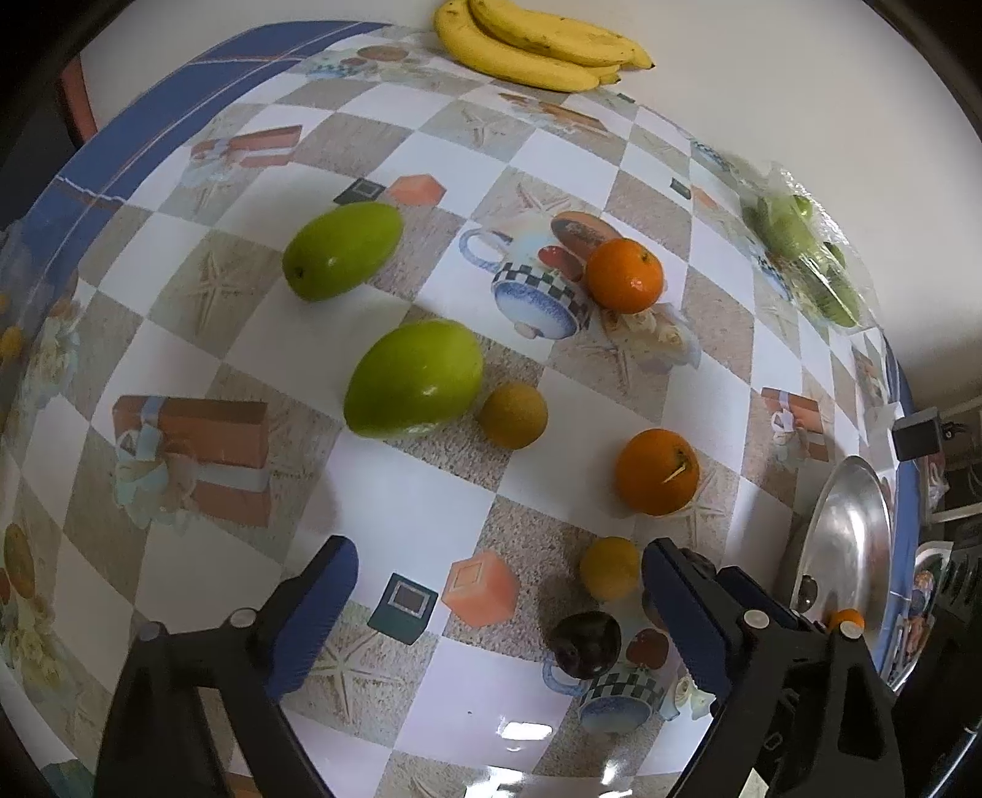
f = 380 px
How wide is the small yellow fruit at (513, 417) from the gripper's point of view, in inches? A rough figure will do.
1
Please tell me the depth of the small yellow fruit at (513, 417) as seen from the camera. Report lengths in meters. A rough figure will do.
0.14
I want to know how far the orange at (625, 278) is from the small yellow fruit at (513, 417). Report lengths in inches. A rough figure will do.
3
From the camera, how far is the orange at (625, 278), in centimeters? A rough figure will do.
16
